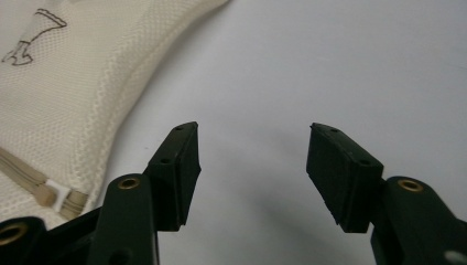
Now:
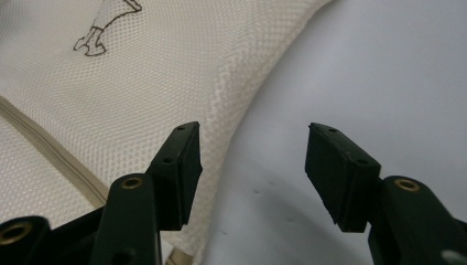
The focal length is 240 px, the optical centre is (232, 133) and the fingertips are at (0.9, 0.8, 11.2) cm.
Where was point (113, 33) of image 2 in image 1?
[39, 45]
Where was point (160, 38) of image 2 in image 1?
[81, 46]
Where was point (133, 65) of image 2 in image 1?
[56, 69]
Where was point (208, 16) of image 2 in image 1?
[118, 24]
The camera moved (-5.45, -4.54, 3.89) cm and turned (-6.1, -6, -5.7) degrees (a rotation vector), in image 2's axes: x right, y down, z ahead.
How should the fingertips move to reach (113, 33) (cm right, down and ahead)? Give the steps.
Match in image 1: (39, 45)
Lens distortion: small
With the camera's turn undone = (39, 45) rotated by (6.1, 6, 5.7) degrees = (80, 5)
Shift in x = 80 − 113 = -33 px
Pixels from centre = 80 − 232 = -152 px
Depth = (focal length × move right − pixels from centre × move ahead) ÷ shift = (240 × (-5.45) − (-152) × 3.89) ÷ (-33) = (-1308 − (-591.28)) ÷ (-33) = -716.72 ÷ (-33) = 21.7 cm
Right of the camera = (x − centre x) × depth ÷ focal length = (113 − 232) × 21.7 ÷ 240 = -10.8 cm
Down from the camera = (y − centre y) × depth ÷ focal length = (33 − 133) × 21.7 ÷ 240 = -9.0 cm
From the fingertips = (right, down, depth) − fingertips = (-10.8, -9.0, 21.7) − (0.9, 0.8, 11.2) = (-11.7, -9.8, 10.5) cm
Between the fingers? no
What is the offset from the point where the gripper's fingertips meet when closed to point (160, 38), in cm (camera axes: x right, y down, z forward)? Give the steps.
Match in image 1: (81, 46)
Lens distortion: small
With the camera's turn undone = (81, 46) rotated by (6.1, 6, 5.7) degrees = (118, 8)
Shift in x = 118 − 160 = -42 px
Pixels from centre = 118 − 232 = -114 px
Depth = (focal length × move right − pixels from centre × move ahead) ÷ shift = (240 × (-5.45) − (-114) × 3.89) ÷ (-42) = (-1308 − (-443.46)) ÷ (-42) = -864.54 ÷ (-42) = 20.6 cm
Right of the camera = (x − centre x) × depth ÷ focal length = (160 − 232) × 20.6 ÷ 240 = -6.2 cm
Down from the camera = (y − centre y) × depth ÷ focal length = (38 − 133) × 20.6 ÷ 240 = -8.2 cm
From the fingertips = (right, down, depth) − fingertips = (-6.2, -8.2, 20.6) − (0.9, 0.8, 11.2) = (-7.1, -9.0, 9.4) cm
Between the fingers? no
